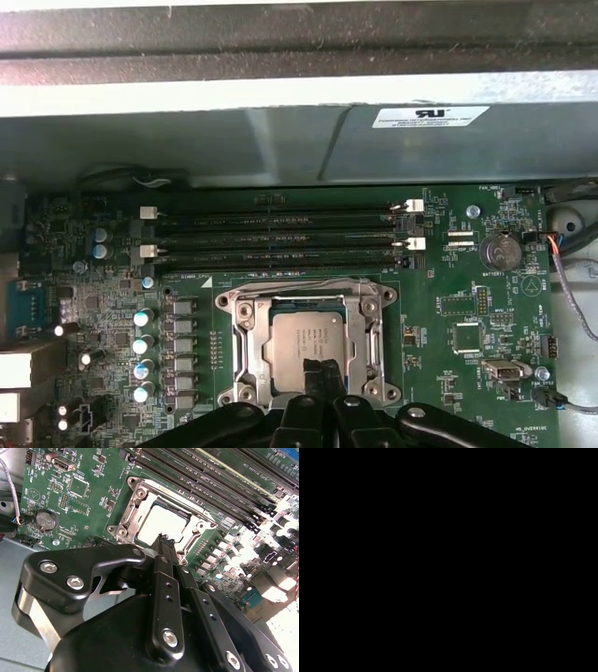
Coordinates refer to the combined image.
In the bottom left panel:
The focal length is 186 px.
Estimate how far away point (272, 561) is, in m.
0.207
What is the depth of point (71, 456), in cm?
16.7
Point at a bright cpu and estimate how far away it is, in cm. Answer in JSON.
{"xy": [159, 523], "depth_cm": 19.0}
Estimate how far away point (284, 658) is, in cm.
8.3
